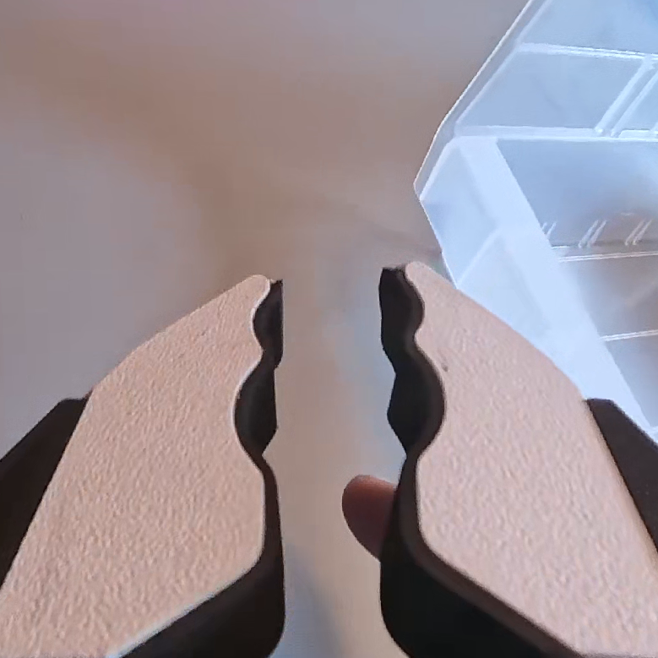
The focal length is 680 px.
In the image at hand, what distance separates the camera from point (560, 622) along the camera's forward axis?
2.58 inches

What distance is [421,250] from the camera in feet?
0.77

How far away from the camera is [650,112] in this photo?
0.21 m

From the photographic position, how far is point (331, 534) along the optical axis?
6.76 inches
